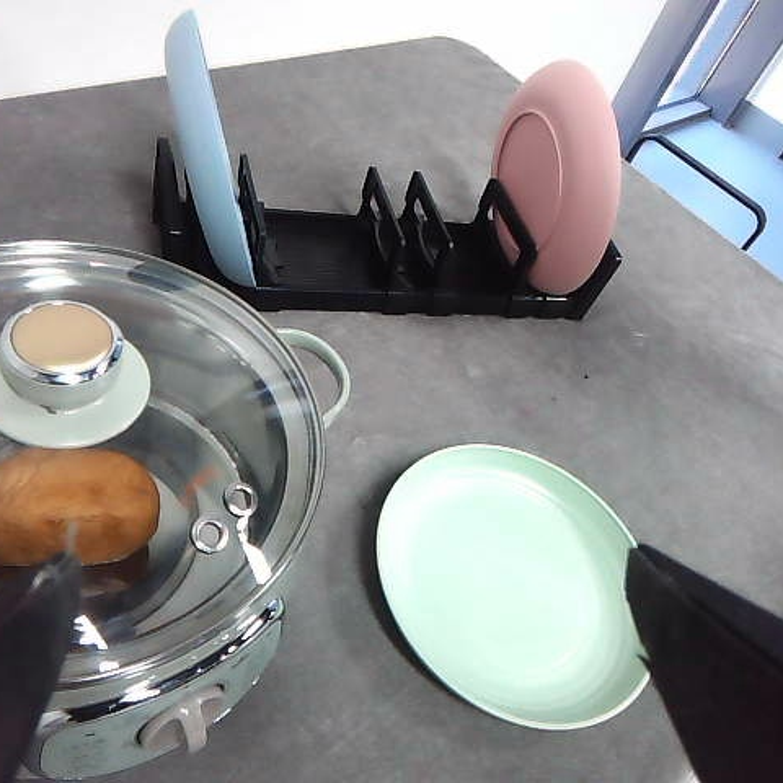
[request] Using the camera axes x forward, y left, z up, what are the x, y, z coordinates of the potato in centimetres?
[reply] [35.6, 16.4, -5.6]
